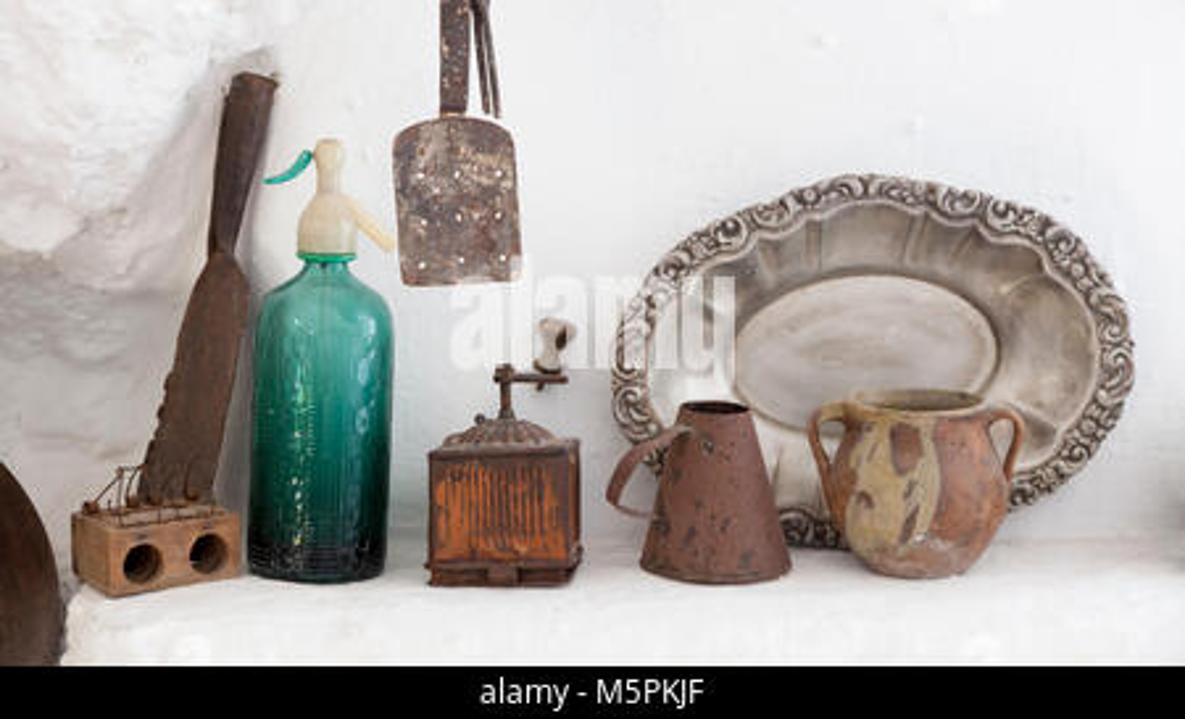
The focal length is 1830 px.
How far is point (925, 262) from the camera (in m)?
1.397
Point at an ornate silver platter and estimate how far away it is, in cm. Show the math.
Location: (878, 327)
Endpoints: (620, 327), (1125, 322)
Size in the image = √((1125 - 620)² + (327 - 322)²) = 505 px
Physical size ≈ 38.7 cm
Distance from the camera = focal length × physical size / size in the image = 1830 × 38.7 / 505 = 140.2 cm
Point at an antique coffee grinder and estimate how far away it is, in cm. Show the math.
Location: (504, 499)
Endpoints: (491, 585), (570, 333)
Size in the image = √((570 - 491)² + (585 - 333)²) = 264 px
Physical size ≈ 19.0 cm
Distance from the camera = focal length × physical size / size in the image = 1830 × 19.0 / 264 = 131.7 cm
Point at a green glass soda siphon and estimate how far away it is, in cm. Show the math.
Location: (322, 399)
Endpoints: (317, 578), (333, 140)
Size in the image = √((333 - 317)² + (578 - 140)²) = 438 px
Physical size ≈ 31.9 cm
Distance from the camera = focal length × physical size / size in the image = 1830 × 31.9 / 438 = 133.3 cm
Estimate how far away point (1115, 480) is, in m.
1.433
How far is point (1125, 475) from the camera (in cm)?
143.3
